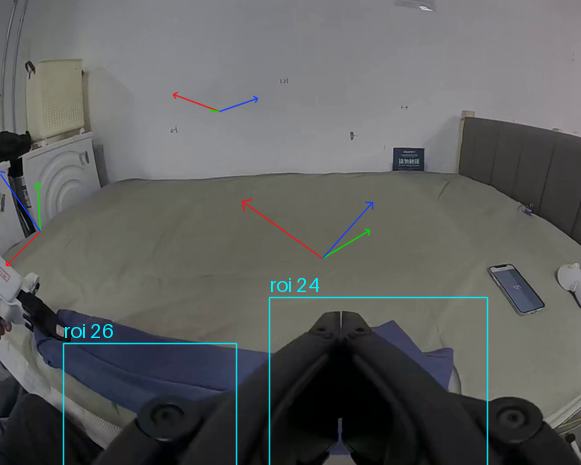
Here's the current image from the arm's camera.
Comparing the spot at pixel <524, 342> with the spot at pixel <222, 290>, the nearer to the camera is the spot at pixel <524, 342>.
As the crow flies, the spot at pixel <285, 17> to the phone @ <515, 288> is 139 centimetres.
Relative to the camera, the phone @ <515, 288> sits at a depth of 35 centimetres.
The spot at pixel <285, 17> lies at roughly 92 centimetres from the camera.
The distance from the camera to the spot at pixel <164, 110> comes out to 120 centimetres.
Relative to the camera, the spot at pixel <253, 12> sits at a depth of 92 centimetres.
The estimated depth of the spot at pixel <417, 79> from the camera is 98 centimetres.
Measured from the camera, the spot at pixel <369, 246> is 57 centimetres away.
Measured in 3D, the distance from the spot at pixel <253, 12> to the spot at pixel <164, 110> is 70 centimetres.
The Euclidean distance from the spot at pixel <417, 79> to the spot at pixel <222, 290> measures 126 centimetres.
